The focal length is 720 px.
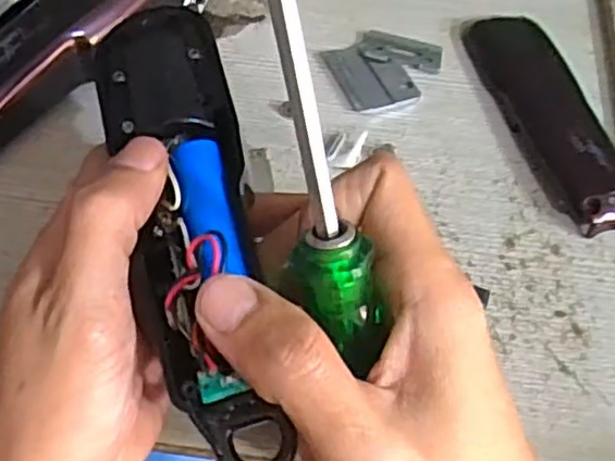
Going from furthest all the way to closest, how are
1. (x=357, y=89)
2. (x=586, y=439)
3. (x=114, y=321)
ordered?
1. (x=357, y=89)
2. (x=586, y=439)
3. (x=114, y=321)

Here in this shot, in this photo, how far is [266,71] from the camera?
0.377 metres

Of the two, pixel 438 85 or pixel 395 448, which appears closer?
pixel 395 448

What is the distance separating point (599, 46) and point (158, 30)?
0.253 meters

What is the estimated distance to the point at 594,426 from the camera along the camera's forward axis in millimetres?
279

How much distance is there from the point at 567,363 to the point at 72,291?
0.197 meters

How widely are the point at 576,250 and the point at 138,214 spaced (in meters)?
0.202

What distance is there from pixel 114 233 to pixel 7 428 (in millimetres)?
64

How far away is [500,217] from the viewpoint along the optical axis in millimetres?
331

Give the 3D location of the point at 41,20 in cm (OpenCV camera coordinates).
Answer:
(-12.5, -9.9, 33.6)

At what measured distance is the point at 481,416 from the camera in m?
0.204

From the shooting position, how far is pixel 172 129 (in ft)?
0.793

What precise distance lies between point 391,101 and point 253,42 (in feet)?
0.274

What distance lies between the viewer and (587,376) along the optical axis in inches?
11.42

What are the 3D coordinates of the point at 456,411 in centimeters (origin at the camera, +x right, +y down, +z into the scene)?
(4.2, 5.1, 20.1)

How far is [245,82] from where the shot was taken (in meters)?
0.372

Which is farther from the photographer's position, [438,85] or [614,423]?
[438,85]

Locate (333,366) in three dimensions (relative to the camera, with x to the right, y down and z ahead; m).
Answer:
(0.007, 0.036, 0.188)

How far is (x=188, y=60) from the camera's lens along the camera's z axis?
256mm

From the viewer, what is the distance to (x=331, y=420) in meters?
0.185

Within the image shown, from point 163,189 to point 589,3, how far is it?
303mm

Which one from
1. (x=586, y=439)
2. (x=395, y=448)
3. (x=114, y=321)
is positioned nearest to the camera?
(x=395, y=448)

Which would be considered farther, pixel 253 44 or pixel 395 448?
pixel 253 44
